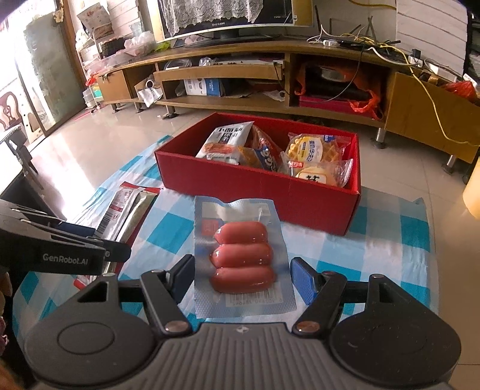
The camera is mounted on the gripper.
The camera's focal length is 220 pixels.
Is the sausage pack narrow enough for a 3 centimetres grip? Write 1 for yes and 0 for no. Answer: 0
Someone wants to drag the long packet to the sausage pack. Do they drag it right or left in the picture? Answer: Right.
Imagine the robot picked up the long packet and placed it at the sausage pack. Would it have moved the object closer to the camera or farther from the camera? Answer: Closer.
